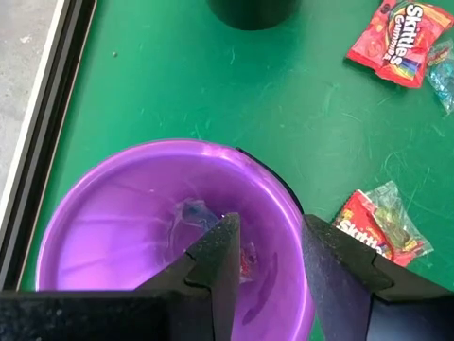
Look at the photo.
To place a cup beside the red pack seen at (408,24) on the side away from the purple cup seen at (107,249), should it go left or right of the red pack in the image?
Right
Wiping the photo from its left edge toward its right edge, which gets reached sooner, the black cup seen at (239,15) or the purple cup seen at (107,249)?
The purple cup
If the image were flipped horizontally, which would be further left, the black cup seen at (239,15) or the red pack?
The red pack
